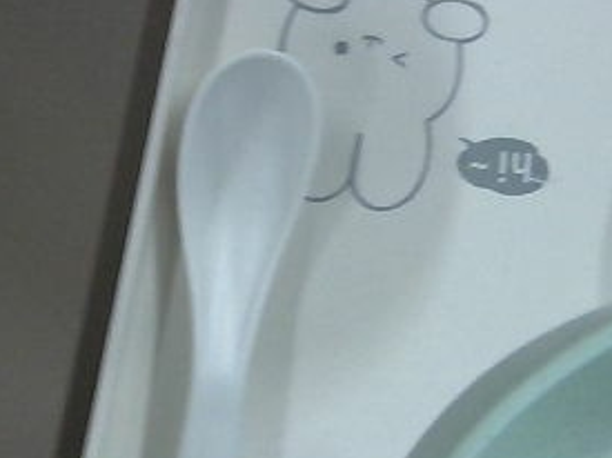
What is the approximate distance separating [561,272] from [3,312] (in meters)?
0.161

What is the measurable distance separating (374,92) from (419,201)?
3.4 cm

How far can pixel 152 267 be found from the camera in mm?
275

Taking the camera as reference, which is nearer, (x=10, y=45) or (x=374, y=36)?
(x=10, y=45)

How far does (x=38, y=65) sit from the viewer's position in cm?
26.7

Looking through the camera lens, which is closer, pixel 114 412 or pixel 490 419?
pixel 490 419

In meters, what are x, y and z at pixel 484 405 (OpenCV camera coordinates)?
(0.029, 0.029, 0.173)

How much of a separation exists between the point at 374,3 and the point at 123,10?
7.0 centimetres

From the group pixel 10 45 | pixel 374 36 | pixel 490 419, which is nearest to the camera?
pixel 490 419

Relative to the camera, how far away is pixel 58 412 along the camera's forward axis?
28.0 centimetres

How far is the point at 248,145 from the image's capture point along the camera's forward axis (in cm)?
26.9

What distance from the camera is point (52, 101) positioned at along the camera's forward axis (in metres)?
0.269

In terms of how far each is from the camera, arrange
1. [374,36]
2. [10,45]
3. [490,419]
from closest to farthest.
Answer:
1. [490,419]
2. [10,45]
3. [374,36]

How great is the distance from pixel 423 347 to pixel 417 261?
26mm

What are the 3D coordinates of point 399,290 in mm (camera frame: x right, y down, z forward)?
(27, 17, 300)

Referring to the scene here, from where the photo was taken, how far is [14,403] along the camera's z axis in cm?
27.7

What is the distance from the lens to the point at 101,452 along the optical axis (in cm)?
27.8

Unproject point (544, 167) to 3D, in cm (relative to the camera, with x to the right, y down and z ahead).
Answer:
(7.0, -1.8, 30.7)

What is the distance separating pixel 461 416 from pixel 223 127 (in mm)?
114

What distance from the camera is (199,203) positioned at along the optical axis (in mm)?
268

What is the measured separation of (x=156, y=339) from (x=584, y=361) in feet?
0.446

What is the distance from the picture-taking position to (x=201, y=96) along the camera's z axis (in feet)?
0.849
